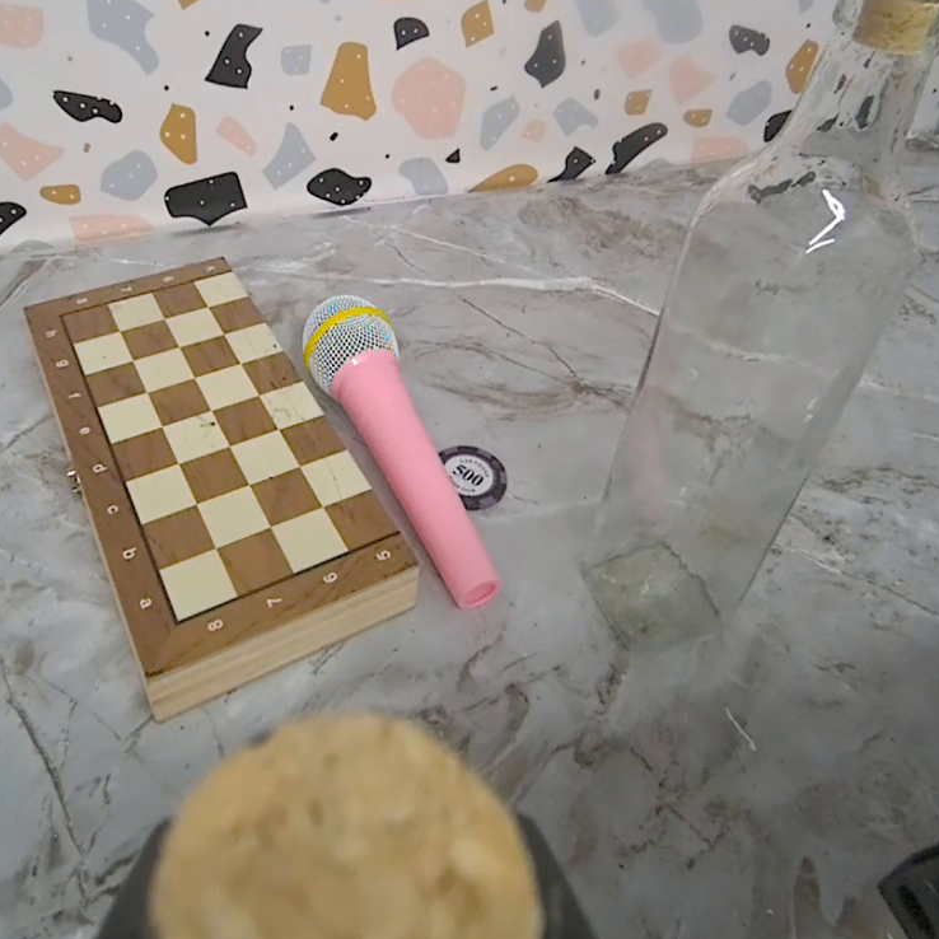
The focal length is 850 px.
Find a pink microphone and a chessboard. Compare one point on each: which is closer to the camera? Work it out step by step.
Pink microphone: at (351, 342), depth ≈ 44.2 cm
Chessboard: at (257, 560), depth ≈ 36.2 cm
Compare the depths: 36.2 < 44.2
Closer to the camera: chessboard
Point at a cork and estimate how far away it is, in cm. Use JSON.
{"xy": [342, 883], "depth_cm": 7.1}
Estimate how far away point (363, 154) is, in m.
0.627
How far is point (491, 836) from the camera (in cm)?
7.4
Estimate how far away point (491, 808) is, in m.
0.076
